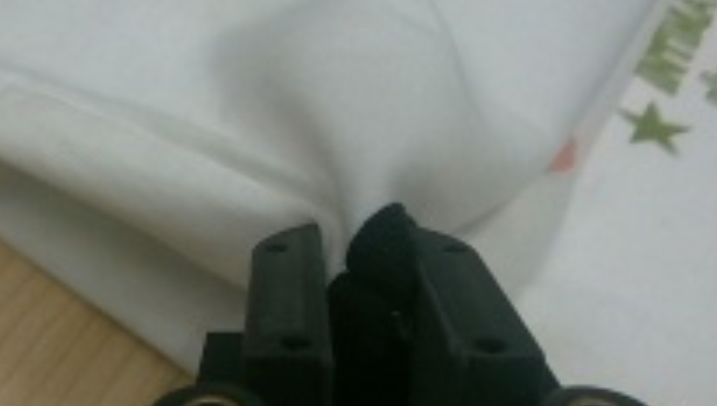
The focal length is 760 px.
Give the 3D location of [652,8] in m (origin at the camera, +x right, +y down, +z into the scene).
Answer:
(0.079, -0.052, 0.216)

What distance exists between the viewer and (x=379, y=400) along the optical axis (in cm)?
8.8

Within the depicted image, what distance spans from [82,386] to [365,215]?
0.064 m

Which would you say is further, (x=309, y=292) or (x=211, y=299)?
(x=211, y=299)

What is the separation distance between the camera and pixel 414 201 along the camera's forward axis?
11.6cm

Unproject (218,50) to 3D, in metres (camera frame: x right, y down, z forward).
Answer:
(-0.024, -0.026, 0.128)

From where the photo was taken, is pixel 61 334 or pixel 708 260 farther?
pixel 708 260

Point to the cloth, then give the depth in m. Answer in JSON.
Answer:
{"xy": [278, 1], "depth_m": 0.141}

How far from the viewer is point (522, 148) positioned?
166mm

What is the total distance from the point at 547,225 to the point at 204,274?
0.079 m

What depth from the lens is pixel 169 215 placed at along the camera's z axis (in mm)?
107

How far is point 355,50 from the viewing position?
0.119 meters

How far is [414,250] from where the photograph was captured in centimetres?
9.5

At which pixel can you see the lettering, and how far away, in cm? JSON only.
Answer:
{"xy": [683, 33], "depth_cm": 21.5}

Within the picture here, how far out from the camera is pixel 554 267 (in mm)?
158

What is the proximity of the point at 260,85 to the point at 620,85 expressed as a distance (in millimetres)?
114

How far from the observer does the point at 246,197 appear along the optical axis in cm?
10.8

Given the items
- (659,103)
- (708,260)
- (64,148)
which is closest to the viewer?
(64,148)

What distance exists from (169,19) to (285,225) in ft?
0.168
